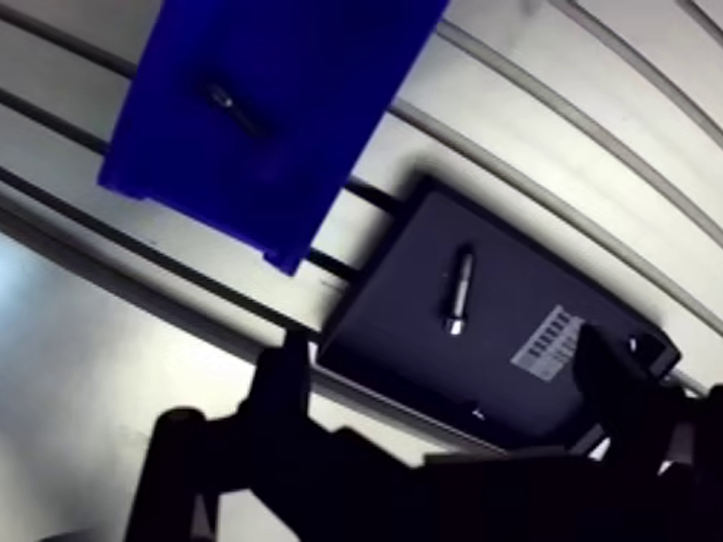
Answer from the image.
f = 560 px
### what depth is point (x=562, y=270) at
30.3 centimeters

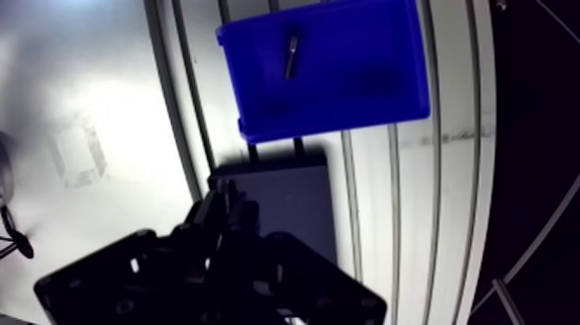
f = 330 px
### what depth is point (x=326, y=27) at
29.5 centimeters

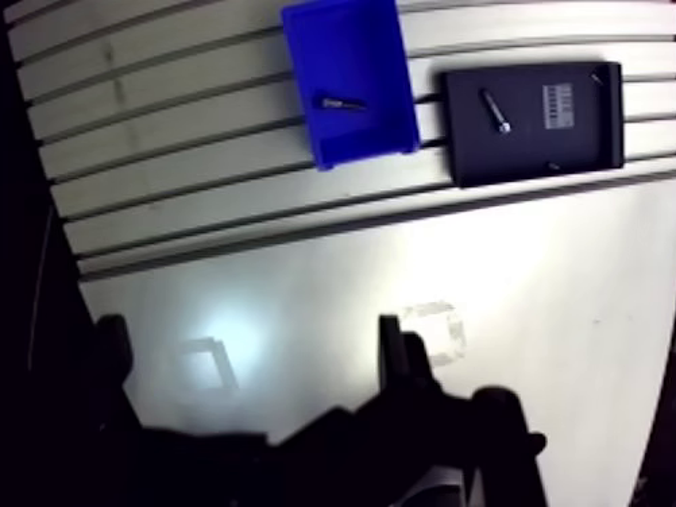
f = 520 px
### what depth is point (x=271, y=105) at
53.1 centimeters

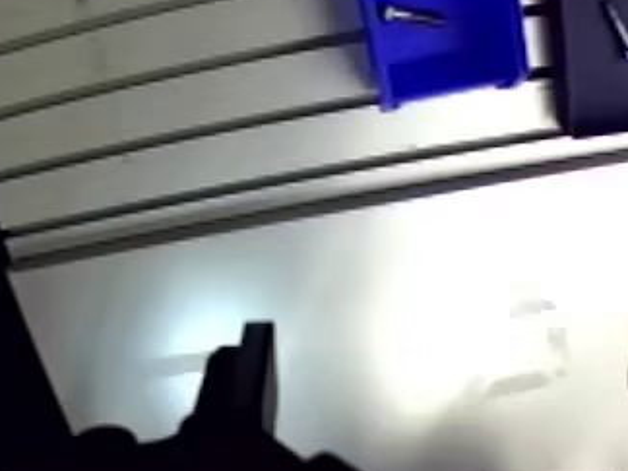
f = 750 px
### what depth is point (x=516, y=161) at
58.0 centimeters

